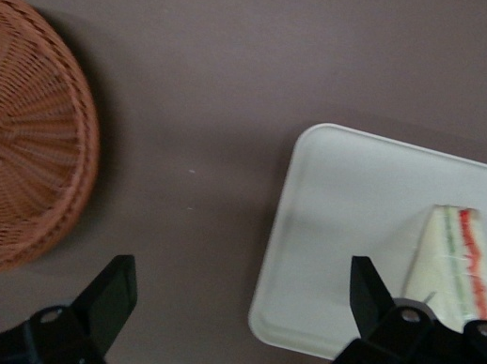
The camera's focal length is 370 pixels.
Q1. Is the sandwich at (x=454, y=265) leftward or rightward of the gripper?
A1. right

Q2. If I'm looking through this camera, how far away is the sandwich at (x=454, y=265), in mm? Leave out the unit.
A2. 340

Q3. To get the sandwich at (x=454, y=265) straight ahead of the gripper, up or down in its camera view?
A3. down

